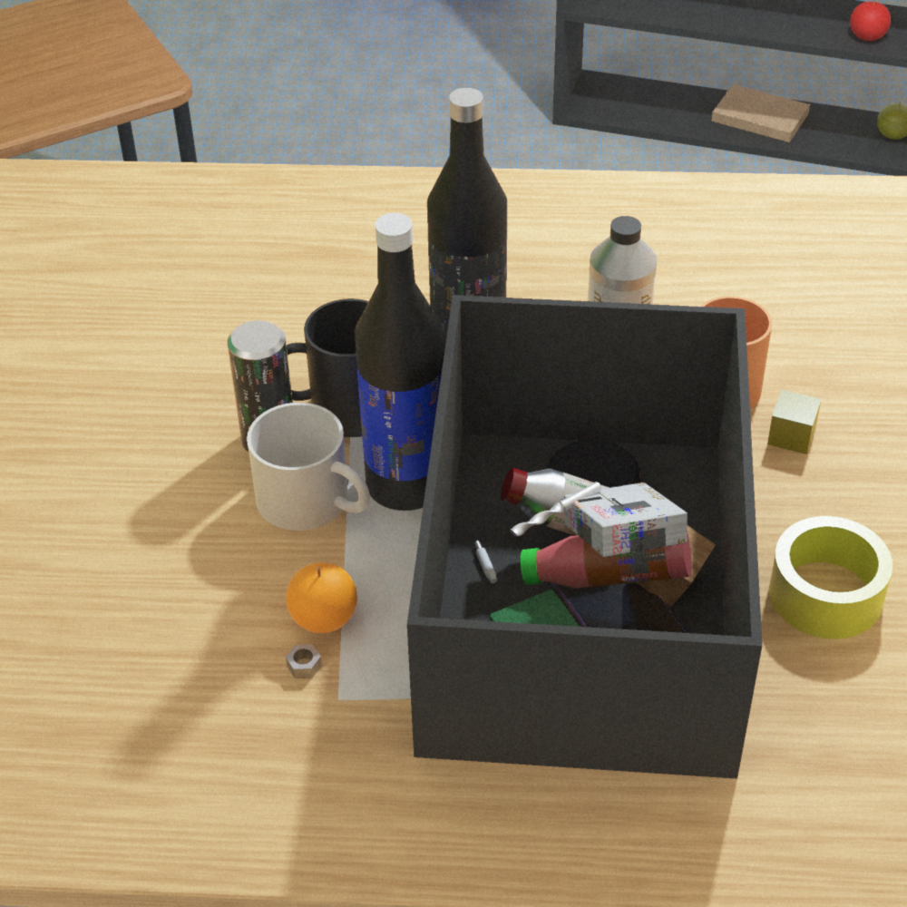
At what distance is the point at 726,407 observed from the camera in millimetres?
1533

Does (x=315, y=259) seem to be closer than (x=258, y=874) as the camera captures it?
No

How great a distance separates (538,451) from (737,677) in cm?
41.2

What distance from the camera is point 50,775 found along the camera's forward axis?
53.09 inches

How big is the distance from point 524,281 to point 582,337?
281 mm

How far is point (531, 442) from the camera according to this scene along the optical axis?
1606 millimetres

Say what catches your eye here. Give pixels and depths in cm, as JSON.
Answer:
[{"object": "bottle", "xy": [466, 216], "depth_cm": 154.4}]

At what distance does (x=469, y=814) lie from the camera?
1317 mm

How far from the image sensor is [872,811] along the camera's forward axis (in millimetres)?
1315

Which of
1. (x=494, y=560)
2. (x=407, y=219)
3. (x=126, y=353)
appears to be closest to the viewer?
(x=407, y=219)

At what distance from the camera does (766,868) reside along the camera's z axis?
4.200 feet

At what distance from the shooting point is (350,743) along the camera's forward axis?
4.485 feet

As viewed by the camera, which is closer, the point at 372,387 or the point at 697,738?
the point at 697,738

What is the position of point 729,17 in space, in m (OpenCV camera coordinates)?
(0.549, -0.866, 3.329)

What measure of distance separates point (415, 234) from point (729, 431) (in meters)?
0.51

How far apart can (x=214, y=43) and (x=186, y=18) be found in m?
0.13

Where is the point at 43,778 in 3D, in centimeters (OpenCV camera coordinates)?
(-33.0, 26.1, 134.7)

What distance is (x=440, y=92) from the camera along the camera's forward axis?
3633 mm
